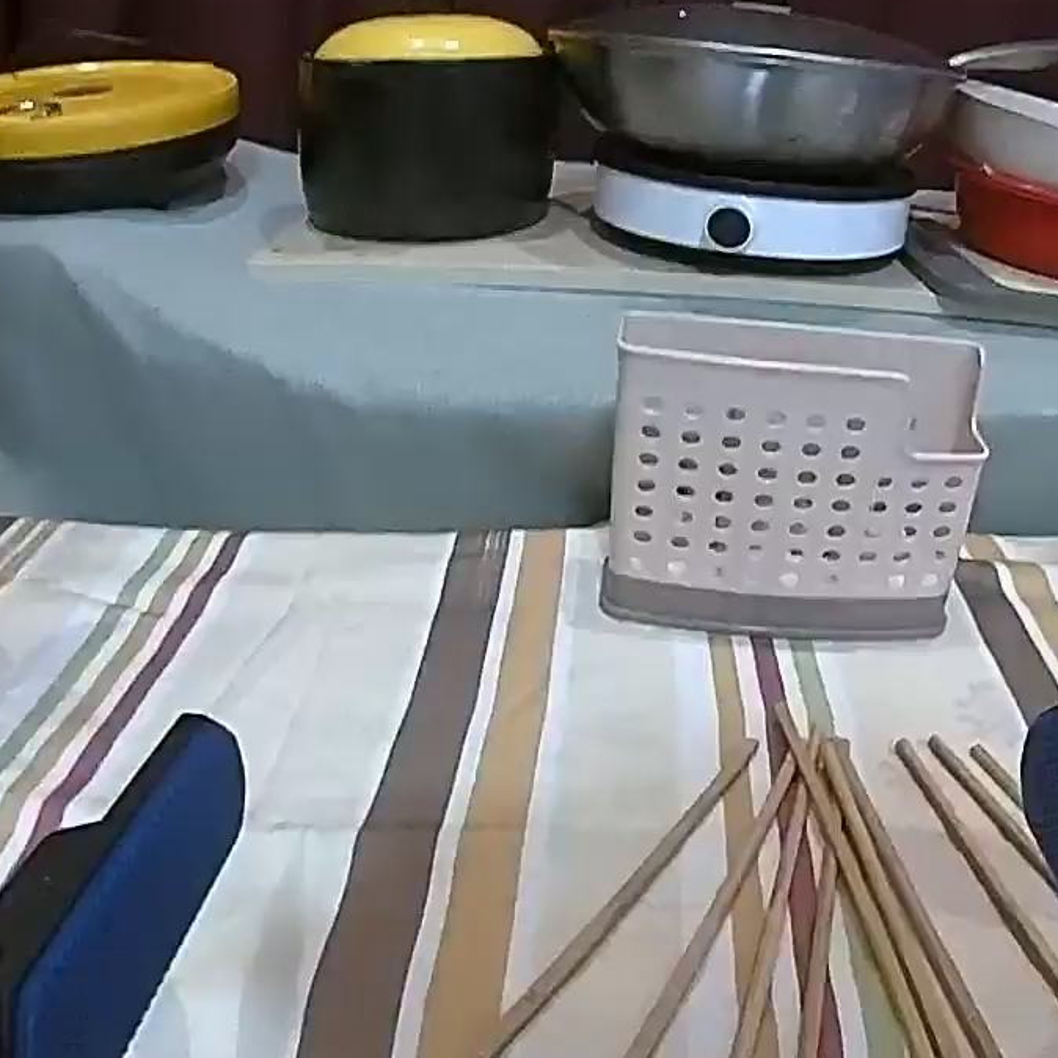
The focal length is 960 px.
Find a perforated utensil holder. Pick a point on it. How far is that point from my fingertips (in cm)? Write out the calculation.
Where the fingertips would meet: at (625, 706), depth ≈ 13.1 cm
Perforated utensil holder: at (793, 473), depth ≈ 45.7 cm
Ahead = object depth - fingertip depth = 45.7 - 13.1 = 32.6 cm
Right of the fingertips ≈ 8.0 cm
Down from the fingertips ≈ -2.7 cm
Straight-line distance = sqrt(ahead^2 + right^2 + down^2) = sqrt(32.6^2 + 8.0^2 + (-2.7)^2) = 33.7 cm
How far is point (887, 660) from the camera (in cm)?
47.8
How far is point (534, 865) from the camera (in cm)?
33.9
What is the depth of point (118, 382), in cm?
62.1
